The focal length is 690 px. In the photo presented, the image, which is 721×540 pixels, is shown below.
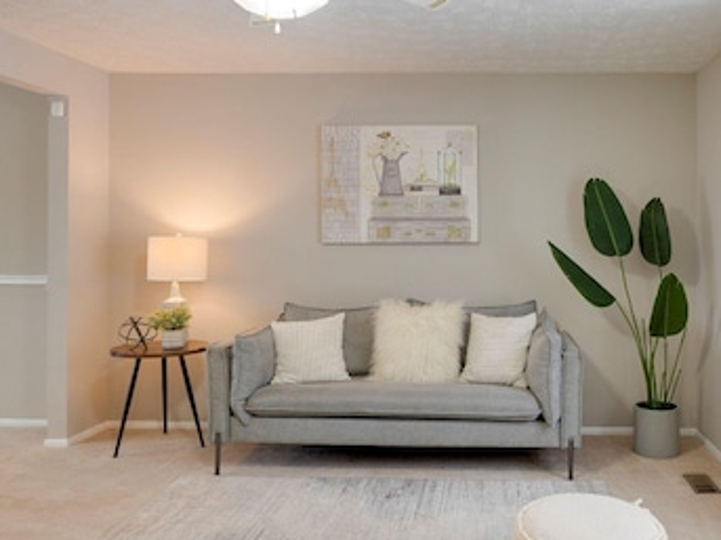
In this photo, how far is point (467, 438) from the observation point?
11.8 ft

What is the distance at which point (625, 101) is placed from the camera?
4209mm

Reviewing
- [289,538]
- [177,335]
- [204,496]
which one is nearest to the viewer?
[289,538]

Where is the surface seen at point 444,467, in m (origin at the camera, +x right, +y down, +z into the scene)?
(0.47, 1.07, 3.78)

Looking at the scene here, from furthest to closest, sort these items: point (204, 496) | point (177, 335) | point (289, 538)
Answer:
1. point (177, 335)
2. point (204, 496)
3. point (289, 538)

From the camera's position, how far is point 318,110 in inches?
180

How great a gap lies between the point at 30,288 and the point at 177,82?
1.67 meters

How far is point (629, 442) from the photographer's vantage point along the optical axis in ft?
13.5

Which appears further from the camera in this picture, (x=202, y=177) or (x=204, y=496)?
(x=202, y=177)

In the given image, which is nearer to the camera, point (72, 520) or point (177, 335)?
point (72, 520)

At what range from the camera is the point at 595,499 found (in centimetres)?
230

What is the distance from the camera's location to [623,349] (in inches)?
168

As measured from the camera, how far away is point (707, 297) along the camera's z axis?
399 centimetres

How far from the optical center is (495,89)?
4354 millimetres

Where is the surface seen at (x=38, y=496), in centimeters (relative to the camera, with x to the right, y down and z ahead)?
(-151, 108, 363)

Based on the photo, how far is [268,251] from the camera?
15.3 ft

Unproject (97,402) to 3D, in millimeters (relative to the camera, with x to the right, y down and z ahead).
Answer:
(-1642, 838, 4767)

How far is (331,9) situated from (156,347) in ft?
7.22

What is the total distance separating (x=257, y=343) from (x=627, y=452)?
222 cm

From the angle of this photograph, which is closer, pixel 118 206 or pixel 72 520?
pixel 72 520

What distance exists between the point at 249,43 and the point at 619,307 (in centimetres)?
273

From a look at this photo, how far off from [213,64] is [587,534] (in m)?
3.53

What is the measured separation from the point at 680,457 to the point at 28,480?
3.51 meters
